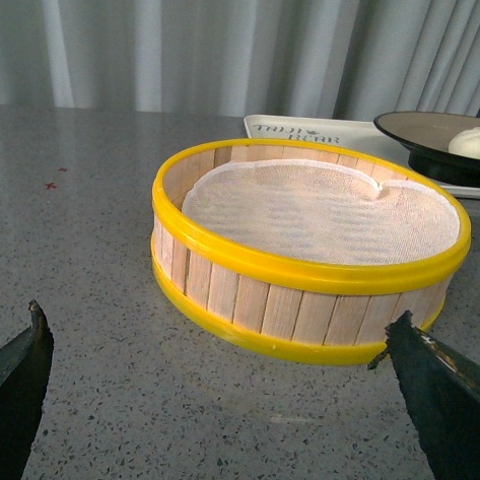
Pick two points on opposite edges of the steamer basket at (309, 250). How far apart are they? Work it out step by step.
Real span ≈ 17.8 cm
Edge pixels: (155, 226), (451, 277)
Apparent span = √((451 − 155)² + (277 − 226)²) = 300 px
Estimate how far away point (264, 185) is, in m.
0.377
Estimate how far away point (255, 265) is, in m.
0.212
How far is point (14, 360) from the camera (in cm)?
8.0
